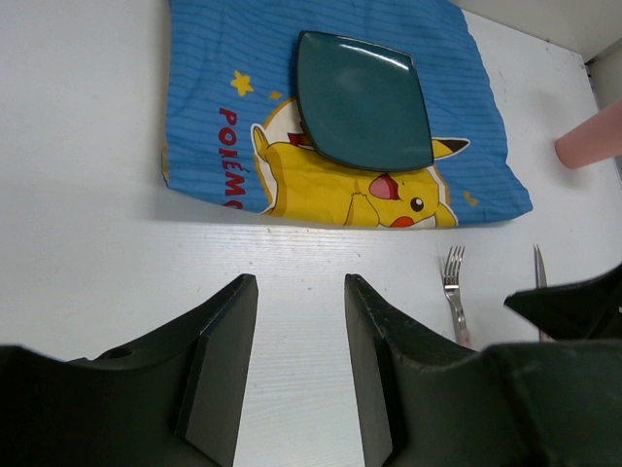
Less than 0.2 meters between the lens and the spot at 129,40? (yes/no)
no

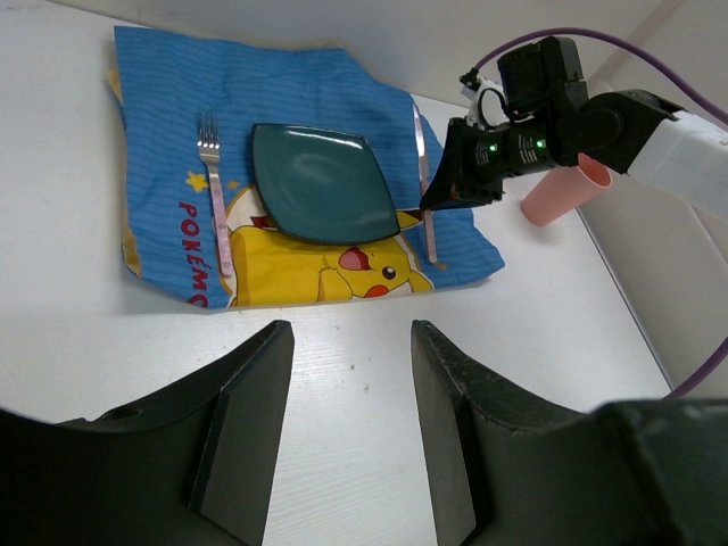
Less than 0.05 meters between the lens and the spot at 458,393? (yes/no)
no

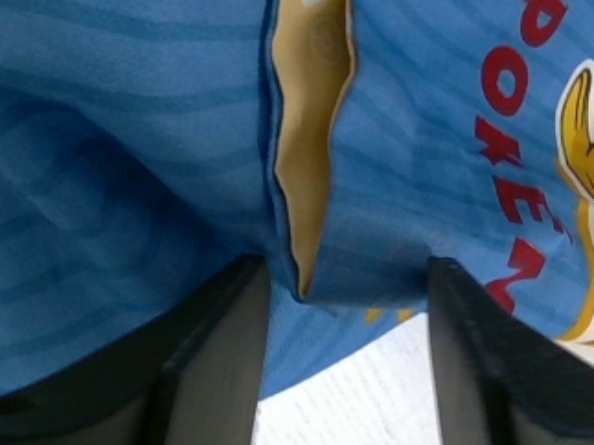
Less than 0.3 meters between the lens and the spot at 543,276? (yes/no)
yes

